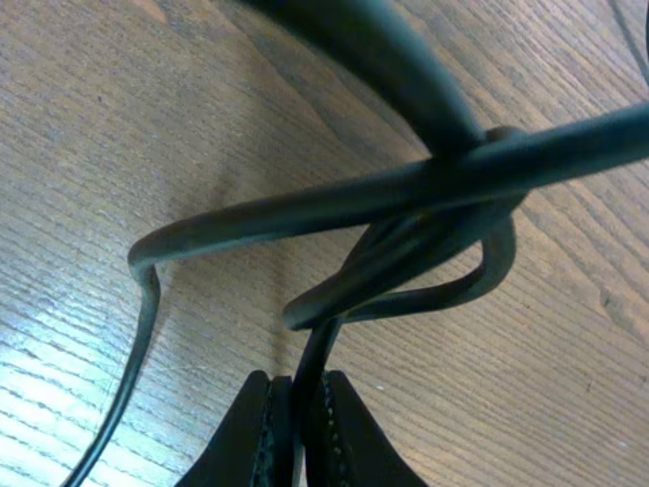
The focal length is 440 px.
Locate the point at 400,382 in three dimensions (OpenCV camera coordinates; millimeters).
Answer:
(33, 60, 191)

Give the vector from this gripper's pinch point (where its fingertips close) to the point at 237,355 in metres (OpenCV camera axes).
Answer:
(-0.027, 0.009, 0.073)

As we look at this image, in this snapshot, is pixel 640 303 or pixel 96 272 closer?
pixel 96 272

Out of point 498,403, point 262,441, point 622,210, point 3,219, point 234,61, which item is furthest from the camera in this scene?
point 622,210

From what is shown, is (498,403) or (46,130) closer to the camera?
(46,130)

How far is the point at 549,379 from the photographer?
0.22 metres

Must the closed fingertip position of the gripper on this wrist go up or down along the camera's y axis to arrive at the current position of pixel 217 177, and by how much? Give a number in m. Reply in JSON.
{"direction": "up", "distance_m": 0.059}

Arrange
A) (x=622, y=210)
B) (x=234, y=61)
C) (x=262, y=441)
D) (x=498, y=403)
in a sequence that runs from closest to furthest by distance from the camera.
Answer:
1. (x=262, y=441)
2. (x=234, y=61)
3. (x=498, y=403)
4. (x=622, y=210)

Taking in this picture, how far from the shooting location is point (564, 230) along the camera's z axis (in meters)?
0.22

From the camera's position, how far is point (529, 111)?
0.22 m

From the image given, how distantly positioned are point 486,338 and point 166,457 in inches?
5.72

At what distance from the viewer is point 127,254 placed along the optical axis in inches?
6.06

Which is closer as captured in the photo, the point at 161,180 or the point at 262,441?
the point at 262,441

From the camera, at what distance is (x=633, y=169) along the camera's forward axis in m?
0.24

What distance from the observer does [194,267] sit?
16.2 cm

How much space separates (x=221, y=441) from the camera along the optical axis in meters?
0.06

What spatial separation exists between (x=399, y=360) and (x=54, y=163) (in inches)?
6.10

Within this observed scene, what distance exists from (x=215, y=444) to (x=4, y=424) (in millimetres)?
124

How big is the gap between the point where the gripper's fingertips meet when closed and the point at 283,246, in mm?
86

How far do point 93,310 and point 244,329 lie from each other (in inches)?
2.14

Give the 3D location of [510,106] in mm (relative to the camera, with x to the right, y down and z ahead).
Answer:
(88, -65, 214)

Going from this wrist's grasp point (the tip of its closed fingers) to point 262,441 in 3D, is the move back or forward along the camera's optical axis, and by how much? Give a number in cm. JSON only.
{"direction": "back", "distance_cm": 2.6}

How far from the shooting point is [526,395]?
214 mm

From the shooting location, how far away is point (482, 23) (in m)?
0.21

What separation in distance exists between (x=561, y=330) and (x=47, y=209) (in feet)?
0.76

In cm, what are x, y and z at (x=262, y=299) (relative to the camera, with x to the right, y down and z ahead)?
(-2.4, 2.2, 17.1)

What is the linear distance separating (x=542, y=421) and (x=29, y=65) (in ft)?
0.87
